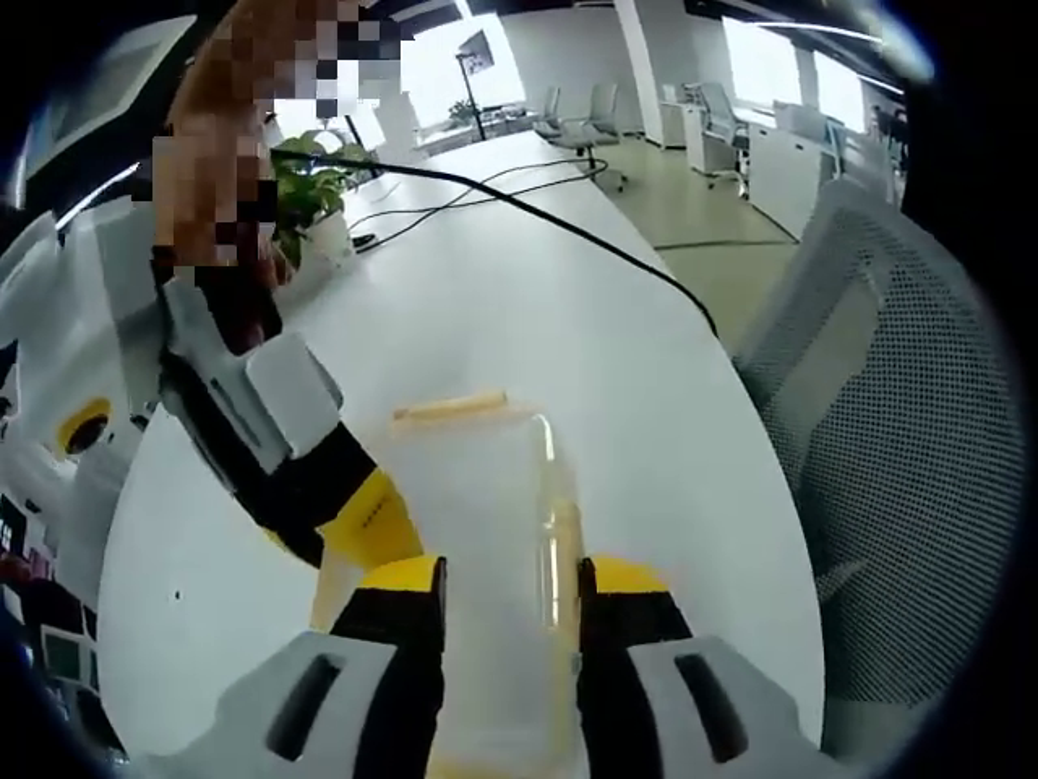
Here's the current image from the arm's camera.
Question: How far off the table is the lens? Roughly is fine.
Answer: Approx. 199mm.

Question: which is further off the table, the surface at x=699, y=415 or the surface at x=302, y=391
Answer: The surface at x=302, y=391.

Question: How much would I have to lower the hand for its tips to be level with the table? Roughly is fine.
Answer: Approx. 75mm.

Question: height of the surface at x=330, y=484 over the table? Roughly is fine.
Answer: Approx. 132mm.

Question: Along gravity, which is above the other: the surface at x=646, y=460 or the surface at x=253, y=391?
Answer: The surface at x=253, y=391.

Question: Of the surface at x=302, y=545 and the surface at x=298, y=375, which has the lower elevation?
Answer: The surface at x=302, y=545.

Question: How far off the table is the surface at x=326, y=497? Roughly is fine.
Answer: Approx. 130mm.

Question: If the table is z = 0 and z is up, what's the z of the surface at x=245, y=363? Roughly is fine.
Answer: Approx. 170mm.

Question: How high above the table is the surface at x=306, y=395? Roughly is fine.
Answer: Approx. 153mm.

